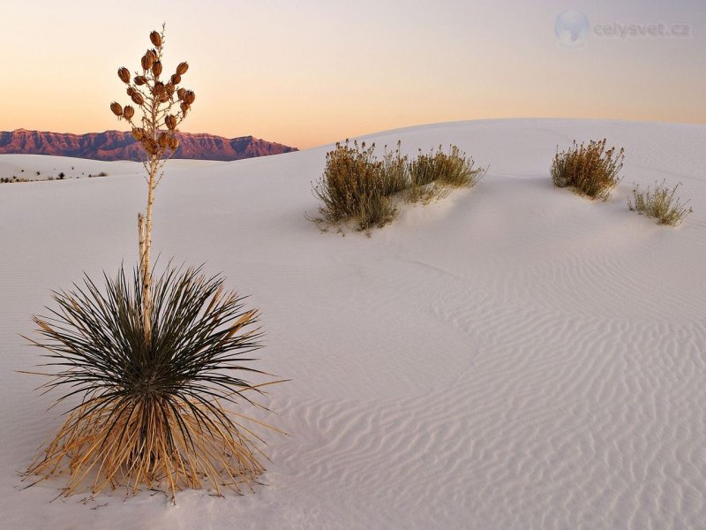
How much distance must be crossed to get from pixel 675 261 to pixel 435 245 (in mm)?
3808

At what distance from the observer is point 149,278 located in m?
3.47

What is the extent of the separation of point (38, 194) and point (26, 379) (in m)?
12.9

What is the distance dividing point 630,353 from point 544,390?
5.00ft

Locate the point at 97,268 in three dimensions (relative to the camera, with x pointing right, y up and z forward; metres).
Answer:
(-4.21, -0.07, 9.10)

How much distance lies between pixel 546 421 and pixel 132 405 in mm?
3316

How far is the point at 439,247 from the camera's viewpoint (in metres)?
9.76

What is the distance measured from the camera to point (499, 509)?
11.8ft

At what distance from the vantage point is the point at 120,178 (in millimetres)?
19766

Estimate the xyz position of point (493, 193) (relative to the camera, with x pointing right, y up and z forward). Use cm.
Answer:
(295, 149, 1157)

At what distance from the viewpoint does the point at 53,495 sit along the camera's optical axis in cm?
322

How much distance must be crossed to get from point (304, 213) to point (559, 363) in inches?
286

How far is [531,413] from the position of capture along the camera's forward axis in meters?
4.84

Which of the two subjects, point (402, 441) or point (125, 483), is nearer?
point (125, 483)

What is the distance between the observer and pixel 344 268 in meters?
8.99

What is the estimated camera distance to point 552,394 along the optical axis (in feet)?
17.1

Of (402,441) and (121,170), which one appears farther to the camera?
(121,170)

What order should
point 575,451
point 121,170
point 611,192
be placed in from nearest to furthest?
point 575,451, point 611,192, point 121,170

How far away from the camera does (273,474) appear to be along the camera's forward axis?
12.5 feet

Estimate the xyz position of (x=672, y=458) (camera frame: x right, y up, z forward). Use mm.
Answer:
(2417, -1467, 4180)

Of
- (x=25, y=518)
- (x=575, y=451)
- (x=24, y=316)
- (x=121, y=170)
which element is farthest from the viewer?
(x=121, y=170)

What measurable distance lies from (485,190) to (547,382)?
7.05 m
